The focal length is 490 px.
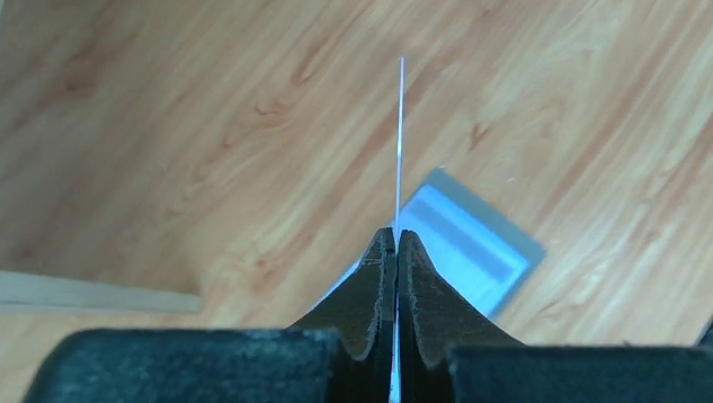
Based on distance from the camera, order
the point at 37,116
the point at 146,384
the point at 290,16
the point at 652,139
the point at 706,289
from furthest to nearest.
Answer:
1. the point at 37,116
2. the point at 290,16
3. the point at 652,139
4. the point at 706,289
5. the point at 146,384

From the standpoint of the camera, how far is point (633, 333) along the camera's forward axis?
12.23 inches

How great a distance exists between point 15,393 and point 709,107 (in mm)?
578

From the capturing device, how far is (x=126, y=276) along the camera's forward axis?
0.416 meters

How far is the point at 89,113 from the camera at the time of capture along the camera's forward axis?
470 millimetres

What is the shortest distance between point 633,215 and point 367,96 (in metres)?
0.223

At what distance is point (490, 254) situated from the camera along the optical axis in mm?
335

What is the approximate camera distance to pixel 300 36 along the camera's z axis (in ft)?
1.427

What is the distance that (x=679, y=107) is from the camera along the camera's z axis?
1.105 feet

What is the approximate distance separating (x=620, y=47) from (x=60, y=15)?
0.533 m

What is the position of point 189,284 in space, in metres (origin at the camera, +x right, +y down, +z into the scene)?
(-0.131, 0.065, 0.401)

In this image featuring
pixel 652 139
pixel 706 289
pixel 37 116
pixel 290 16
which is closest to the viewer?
pixel 706 289

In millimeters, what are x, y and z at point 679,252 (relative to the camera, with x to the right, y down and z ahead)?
(222, 35, 314)

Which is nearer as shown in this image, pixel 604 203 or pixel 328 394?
pixel 328 394

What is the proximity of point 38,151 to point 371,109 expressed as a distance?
31.4cm

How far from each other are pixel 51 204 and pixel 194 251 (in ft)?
0.496

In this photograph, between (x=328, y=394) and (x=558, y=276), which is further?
(x=558, y=276)

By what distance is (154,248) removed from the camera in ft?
1.367

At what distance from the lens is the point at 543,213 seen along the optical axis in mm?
344

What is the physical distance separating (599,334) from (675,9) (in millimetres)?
261

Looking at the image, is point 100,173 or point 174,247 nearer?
point 174,247

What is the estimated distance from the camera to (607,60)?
35.9cm

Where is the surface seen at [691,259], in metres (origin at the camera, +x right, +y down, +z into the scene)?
(0.228, 0.040, 0.312)
